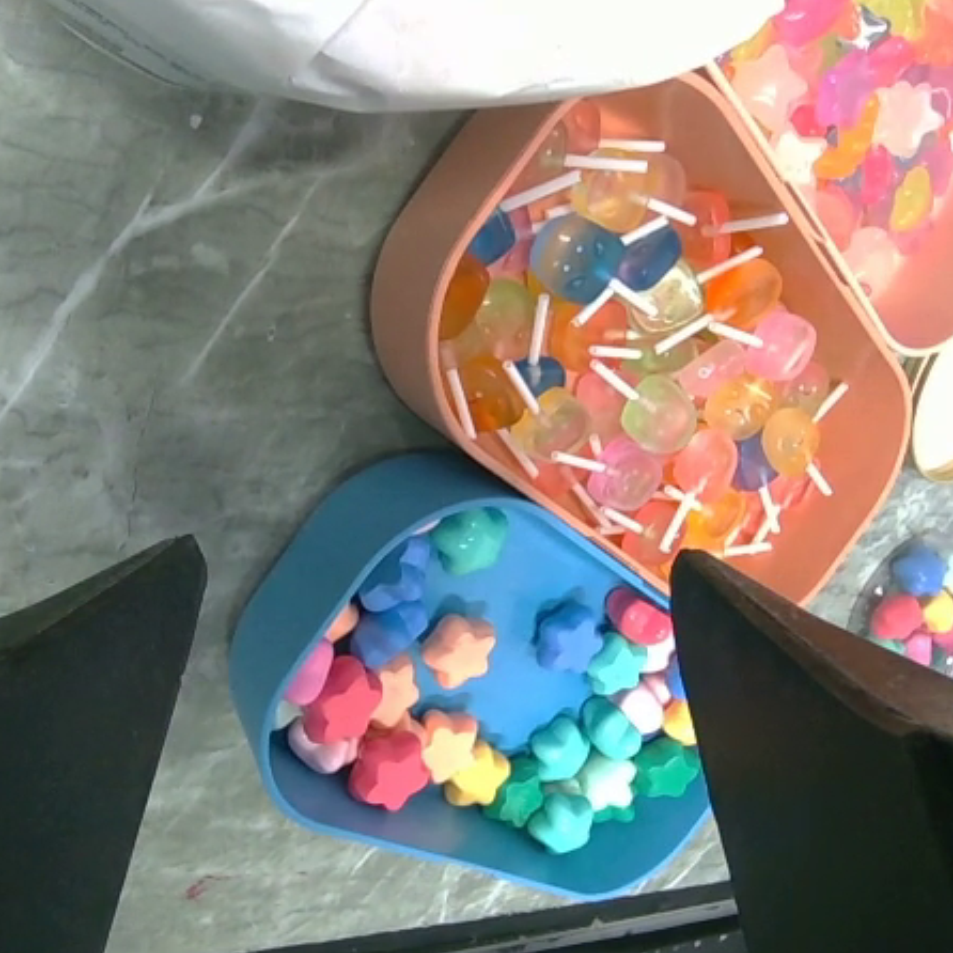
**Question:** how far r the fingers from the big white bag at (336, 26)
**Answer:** About 9.1 centimeters.

